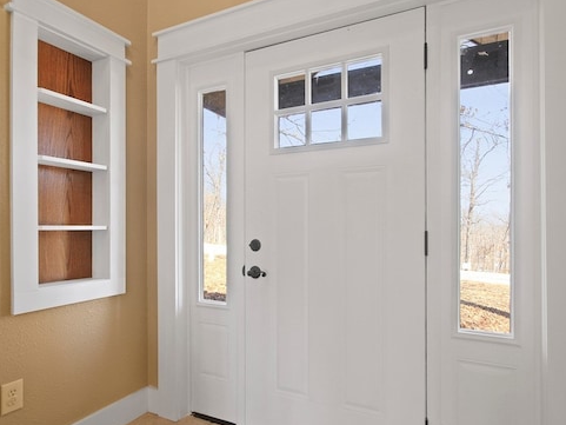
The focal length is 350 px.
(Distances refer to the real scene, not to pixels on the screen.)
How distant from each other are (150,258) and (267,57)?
4.33ft

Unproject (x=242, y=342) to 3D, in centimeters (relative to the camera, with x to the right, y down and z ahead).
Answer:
(-21, 70, 184)

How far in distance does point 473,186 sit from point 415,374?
2.73 feet

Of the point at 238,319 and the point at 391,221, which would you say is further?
the point at 238,319

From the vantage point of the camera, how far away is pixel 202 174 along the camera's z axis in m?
2.02

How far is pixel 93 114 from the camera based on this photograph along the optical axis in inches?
75.2

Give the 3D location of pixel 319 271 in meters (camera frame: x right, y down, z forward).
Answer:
(0.18, 0.29, 1.66)

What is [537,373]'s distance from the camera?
49.6 inches

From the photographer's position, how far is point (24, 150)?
152 cm

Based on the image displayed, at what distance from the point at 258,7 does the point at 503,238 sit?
5.09ft

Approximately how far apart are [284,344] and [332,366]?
27 cm

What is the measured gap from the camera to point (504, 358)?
132 centimetres

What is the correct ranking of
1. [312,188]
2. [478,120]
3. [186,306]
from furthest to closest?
[186,306] → [312,188] → [478,120]

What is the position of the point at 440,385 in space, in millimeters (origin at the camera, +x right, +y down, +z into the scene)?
(663, 728, 1408)

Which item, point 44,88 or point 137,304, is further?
point 137,304

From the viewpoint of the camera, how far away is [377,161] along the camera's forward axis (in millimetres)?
1557

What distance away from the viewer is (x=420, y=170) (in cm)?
147

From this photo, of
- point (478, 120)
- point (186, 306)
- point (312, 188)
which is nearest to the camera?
point (478, 120)

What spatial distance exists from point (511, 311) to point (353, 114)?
1061 mm

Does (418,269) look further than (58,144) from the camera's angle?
No

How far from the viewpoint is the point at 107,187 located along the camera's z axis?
6.15 ft

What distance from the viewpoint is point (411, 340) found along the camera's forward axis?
147 centimetres

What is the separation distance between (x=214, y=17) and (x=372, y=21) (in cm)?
83
